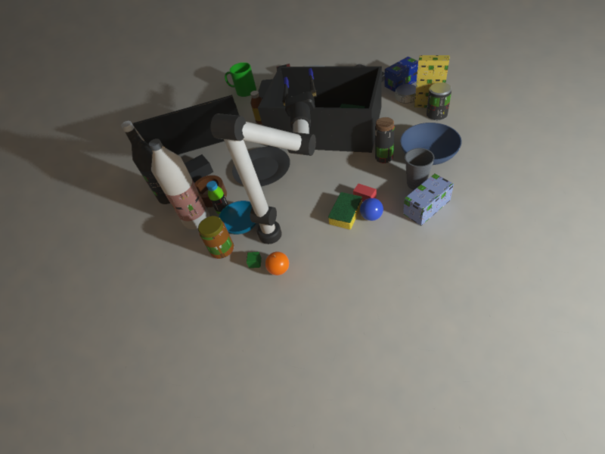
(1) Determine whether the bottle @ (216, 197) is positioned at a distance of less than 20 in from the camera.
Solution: No
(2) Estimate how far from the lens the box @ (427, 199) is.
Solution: Its depth is about 42.3 in.
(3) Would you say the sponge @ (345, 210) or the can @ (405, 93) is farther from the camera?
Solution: The can is the more distant one.
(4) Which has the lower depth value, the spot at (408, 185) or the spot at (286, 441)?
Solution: The spot at (286, 441) is closer to the camera.
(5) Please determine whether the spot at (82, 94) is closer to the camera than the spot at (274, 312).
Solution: No
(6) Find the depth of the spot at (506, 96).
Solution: I'd say 56.0 in.
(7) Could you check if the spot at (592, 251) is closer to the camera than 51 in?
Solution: Yes
